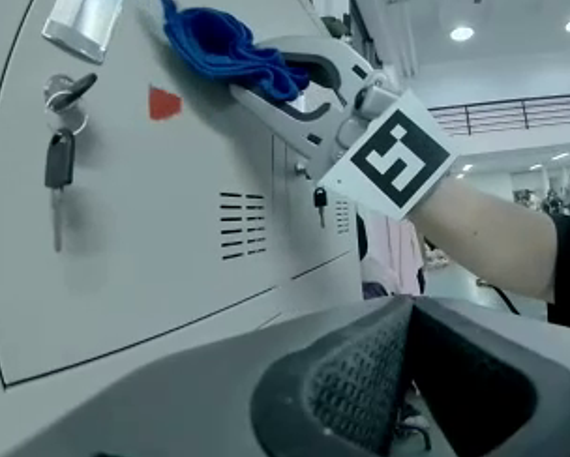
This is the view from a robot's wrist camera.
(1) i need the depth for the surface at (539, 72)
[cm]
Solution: The depth is 349.4cm.
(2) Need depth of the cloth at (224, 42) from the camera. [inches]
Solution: About 8.3in from the camera.
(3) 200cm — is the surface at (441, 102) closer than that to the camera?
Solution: No.
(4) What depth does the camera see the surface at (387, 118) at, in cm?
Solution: I'd estimate 17.5cm.
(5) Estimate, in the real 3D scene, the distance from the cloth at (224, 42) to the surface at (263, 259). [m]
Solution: I'd say 0.213m.
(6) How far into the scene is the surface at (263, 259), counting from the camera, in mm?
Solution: Approximately 324mm.
